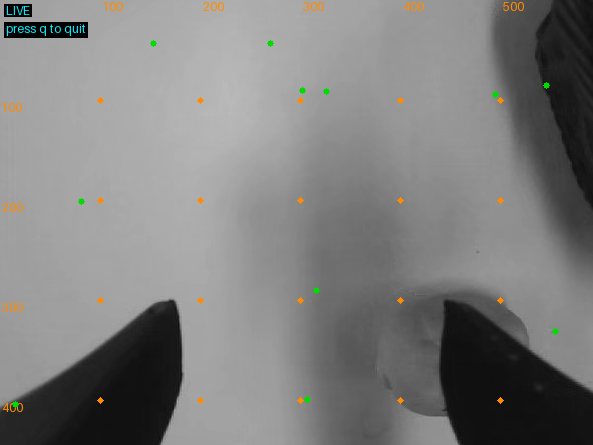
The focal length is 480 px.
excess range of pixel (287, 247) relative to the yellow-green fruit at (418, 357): 1.8 inches
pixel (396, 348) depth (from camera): 10.8 inches
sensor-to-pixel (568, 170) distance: 11.4 inches
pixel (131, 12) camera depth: 11.2 inches
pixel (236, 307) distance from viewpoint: 12.6 inches
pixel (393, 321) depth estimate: 11.8 inches
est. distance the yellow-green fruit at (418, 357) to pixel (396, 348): 0.6 inches
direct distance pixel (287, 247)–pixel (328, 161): 2.4 inches
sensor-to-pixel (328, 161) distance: 11.7 inches
